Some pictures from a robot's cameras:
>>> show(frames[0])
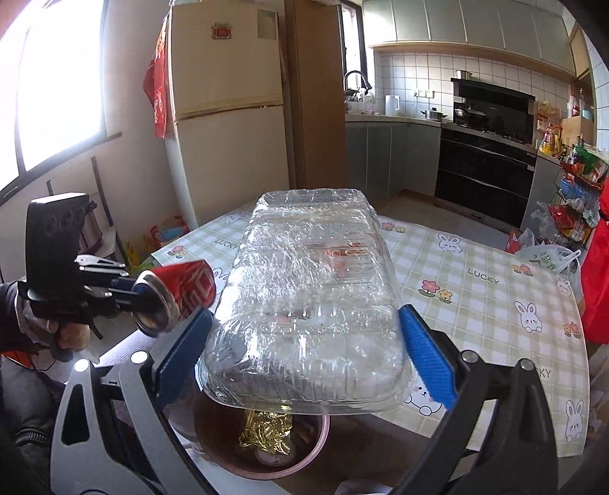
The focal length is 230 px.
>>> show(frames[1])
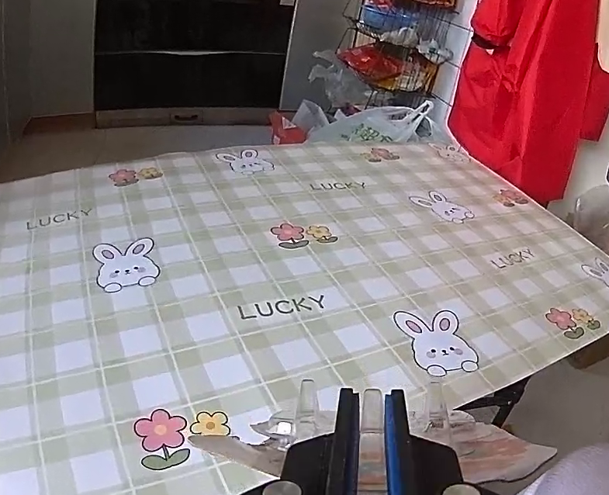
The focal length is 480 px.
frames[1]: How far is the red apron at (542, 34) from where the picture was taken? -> 84.7 centimeters or so.
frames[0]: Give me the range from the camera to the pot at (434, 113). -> Around 188.6 centimeters.
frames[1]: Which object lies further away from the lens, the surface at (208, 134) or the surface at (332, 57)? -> That's the surface at (208, 134).
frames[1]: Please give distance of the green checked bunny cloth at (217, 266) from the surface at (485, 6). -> 93.5 centimeters or so.
